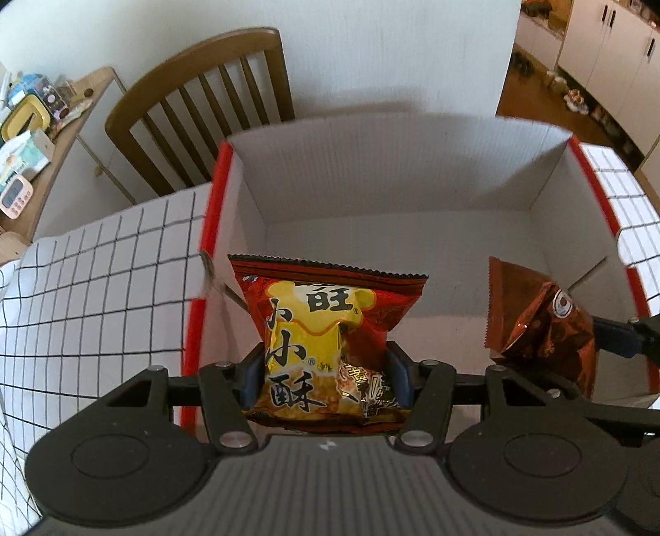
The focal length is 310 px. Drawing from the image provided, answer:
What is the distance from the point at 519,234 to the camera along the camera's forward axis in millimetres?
258

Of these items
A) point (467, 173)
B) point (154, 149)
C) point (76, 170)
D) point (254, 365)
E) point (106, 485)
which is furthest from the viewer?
point (154, 149)

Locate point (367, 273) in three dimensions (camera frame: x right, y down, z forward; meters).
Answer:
(0.018, -0.001, 0.133)

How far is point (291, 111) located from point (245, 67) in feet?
0.619

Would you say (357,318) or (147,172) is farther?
(147,172)

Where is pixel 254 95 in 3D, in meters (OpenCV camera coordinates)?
(-0.186, -0.464, 0.687)

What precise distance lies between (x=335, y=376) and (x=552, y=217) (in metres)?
0.251

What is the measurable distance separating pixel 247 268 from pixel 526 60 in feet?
8.708

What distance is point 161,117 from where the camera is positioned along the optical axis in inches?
22.70

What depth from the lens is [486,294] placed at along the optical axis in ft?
0.787

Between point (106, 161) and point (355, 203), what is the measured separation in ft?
2.224

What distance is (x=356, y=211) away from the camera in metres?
0.278

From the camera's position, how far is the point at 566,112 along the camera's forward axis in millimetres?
1405

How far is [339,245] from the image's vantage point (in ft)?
0.895

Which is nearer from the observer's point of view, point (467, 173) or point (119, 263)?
point (467, 173)

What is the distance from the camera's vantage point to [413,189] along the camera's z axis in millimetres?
251

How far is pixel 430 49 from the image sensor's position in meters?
0.742

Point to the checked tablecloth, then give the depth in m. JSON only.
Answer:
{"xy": [103, 280], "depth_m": 0.293}
